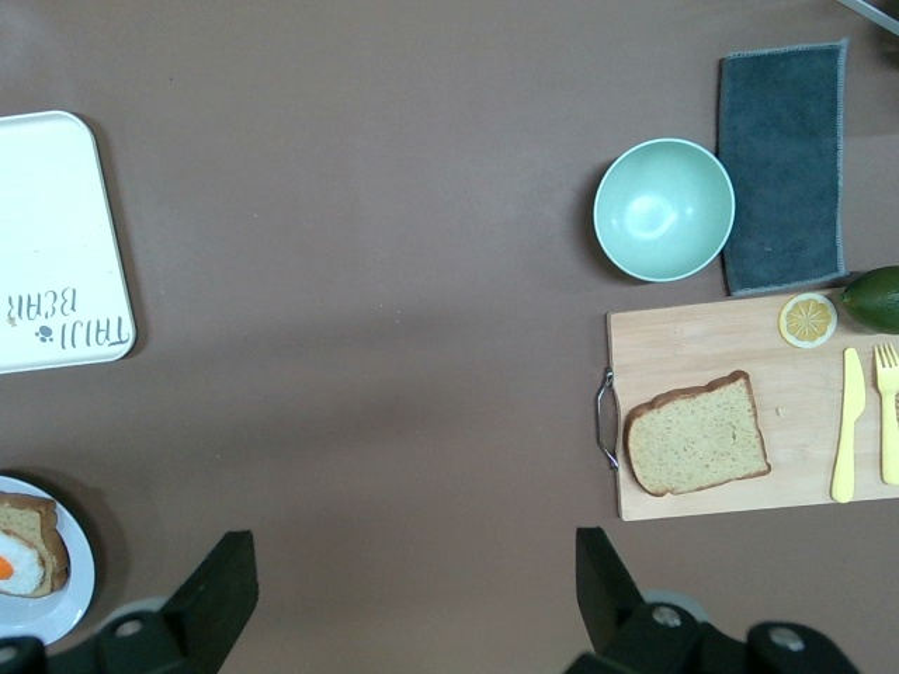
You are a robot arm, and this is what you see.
- Toward which side of the image, left or right, must the plain brown wholemeal bread slice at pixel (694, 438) move to be horizontally centred?
- left
- Which horizontal direction in the frame leads the plain brown wholemeal bread slice to the plate at pixel (63, 294)?
- left
- quick one: in the image, would the plate at pixel (63, 294) go down or up to get to the plain brown wholemeal bread slice?
- down
- In the robot's view, is the plain brown wholemeal bread slice wider than 9 inches?
- no
